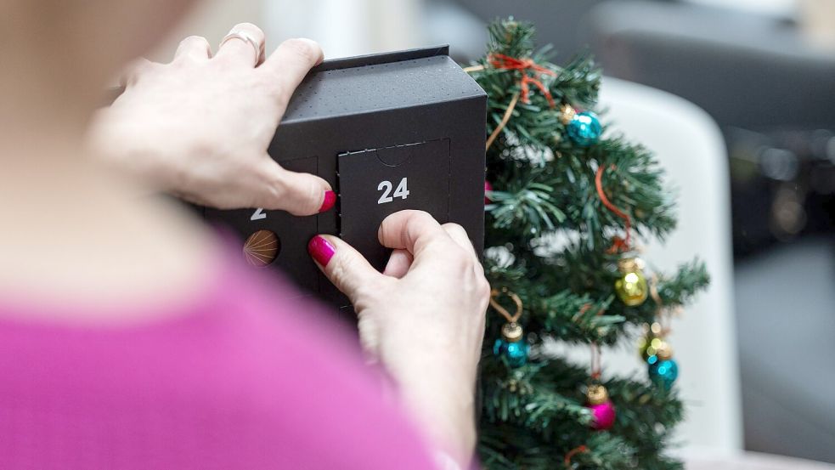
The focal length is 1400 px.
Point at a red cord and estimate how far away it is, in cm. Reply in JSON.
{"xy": [612, 206], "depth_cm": 88.3}
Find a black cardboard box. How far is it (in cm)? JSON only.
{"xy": [375, 154], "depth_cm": 77.8}
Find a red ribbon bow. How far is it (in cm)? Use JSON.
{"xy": [525, 76], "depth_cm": 86.8}
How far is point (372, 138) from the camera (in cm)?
77.4
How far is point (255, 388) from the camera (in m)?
0.616
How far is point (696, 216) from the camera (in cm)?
126.7
